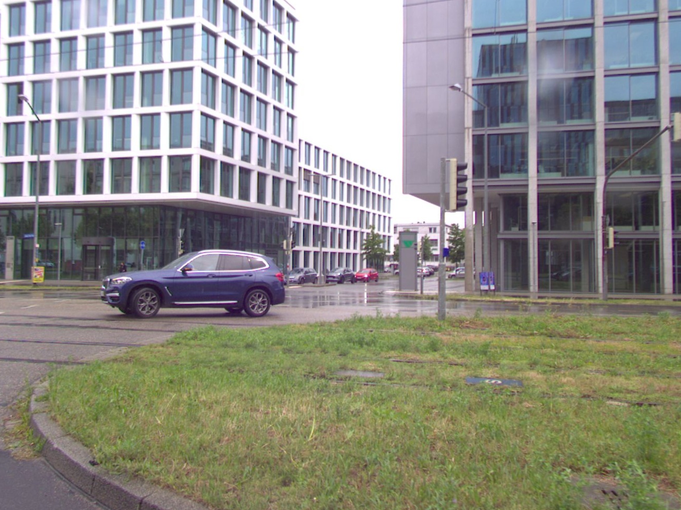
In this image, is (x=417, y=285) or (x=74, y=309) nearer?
(x=74, y=309)

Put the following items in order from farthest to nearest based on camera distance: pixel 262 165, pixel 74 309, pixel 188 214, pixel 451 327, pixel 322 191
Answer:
pixel 322 191
pixel 262 165
pixel 188 214
pixel 74 309
pixel 451 327

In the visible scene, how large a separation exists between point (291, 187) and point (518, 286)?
26181 mm

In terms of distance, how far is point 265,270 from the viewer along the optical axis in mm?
13726

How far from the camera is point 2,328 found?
33.4 ft

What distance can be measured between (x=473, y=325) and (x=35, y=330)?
351 inches

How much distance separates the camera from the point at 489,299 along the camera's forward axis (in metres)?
26.2

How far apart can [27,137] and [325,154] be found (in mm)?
38490

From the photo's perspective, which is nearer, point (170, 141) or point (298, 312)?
point (298, 312)

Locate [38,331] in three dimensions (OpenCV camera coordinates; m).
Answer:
(-5.73, 1.42, 9.67)

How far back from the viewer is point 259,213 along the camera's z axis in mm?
48377

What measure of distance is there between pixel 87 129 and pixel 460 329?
41.2m

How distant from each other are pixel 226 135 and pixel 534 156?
24.5 metres

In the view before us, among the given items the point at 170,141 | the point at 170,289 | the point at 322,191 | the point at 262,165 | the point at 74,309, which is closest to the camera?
the point at 170,289

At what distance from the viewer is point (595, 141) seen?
34882mm

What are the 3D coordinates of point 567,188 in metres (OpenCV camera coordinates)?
(14.88, -4.27, 35.07)

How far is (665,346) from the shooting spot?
9095 mm

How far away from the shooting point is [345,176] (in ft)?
254

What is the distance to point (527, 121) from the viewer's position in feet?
116

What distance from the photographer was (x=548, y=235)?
36834mm

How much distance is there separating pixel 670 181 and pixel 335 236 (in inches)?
1829

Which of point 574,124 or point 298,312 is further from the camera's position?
point 574,124

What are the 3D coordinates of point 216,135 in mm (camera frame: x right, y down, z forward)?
(-10327, -9662, 42428)
